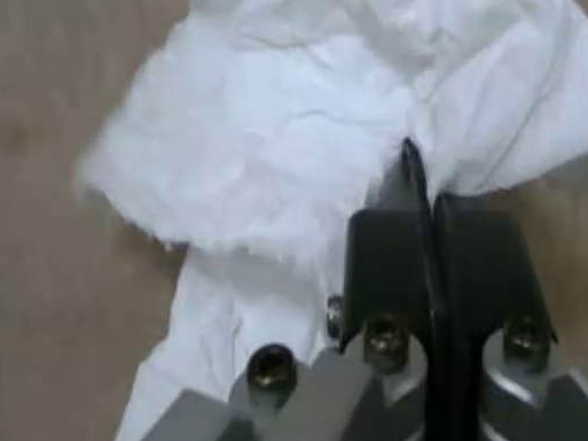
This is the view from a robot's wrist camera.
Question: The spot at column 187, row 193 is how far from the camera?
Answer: 6 in

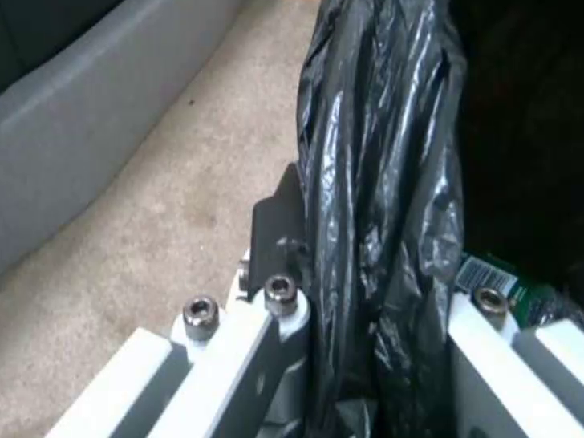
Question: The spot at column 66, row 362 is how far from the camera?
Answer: 17 in

